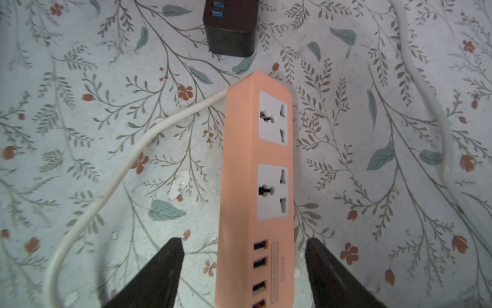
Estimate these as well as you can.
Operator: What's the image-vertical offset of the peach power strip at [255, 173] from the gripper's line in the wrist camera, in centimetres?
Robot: up: 2.4 cm
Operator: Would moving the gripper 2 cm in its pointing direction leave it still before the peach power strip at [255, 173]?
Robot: yes
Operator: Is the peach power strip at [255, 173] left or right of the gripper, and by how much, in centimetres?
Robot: right: 0.7 cm
